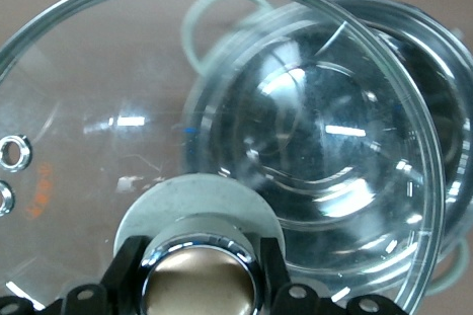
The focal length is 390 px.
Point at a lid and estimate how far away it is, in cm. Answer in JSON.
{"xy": [302, 100], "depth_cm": 25.6}
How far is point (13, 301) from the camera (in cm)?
10.9
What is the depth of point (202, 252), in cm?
13.3
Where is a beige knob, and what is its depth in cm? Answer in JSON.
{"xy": [199, 292], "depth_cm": 13.2}
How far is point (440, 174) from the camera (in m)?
0.20
